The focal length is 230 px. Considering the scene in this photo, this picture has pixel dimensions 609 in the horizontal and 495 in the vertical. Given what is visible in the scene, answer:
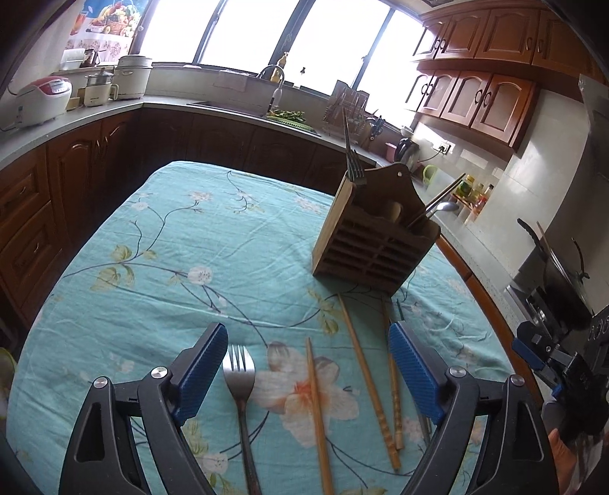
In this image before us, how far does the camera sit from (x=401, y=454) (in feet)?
0.59

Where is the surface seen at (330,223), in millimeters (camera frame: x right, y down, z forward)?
(34, -54, 342)

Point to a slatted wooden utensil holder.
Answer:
[375,244]

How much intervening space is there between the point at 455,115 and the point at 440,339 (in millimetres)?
1437

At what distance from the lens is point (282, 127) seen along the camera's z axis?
3.813 feet

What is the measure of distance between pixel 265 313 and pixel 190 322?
3.56 inches

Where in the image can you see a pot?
[563, 282]

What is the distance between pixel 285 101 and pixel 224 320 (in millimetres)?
1797

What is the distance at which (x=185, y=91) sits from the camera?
1.35 metres

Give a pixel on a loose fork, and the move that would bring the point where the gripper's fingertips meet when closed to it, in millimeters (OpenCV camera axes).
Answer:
(240, 381), offset (-60, 74, 57)

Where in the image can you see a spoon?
(445, 208)

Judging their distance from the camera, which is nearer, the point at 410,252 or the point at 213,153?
the point at 410,252

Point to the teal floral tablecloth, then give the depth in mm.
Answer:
(152, 286), 234 mm

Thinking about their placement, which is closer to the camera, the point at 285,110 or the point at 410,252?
the point at 410,252

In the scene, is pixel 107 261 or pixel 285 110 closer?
pixel 107 261

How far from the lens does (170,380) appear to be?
2.56 inches

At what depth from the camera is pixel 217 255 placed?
314 millimetres

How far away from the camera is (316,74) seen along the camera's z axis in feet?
4.68

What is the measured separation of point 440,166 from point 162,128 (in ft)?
6.50

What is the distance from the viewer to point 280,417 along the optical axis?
185mm

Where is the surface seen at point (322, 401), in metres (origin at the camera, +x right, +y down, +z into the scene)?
(0.015, 0.145, 0.213)

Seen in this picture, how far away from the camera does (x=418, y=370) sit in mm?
79
